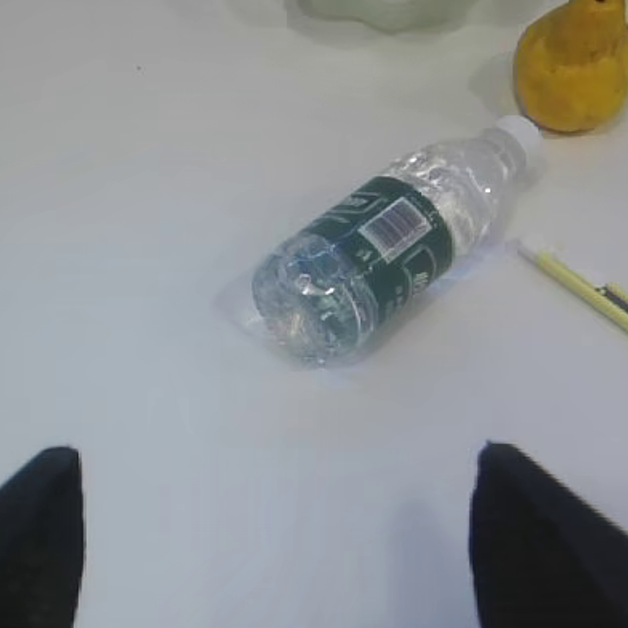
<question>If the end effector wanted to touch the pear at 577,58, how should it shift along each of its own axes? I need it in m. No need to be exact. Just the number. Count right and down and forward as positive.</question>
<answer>0.17, -0.04, 0.35</answer>
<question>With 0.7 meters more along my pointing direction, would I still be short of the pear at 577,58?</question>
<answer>No.</answer>
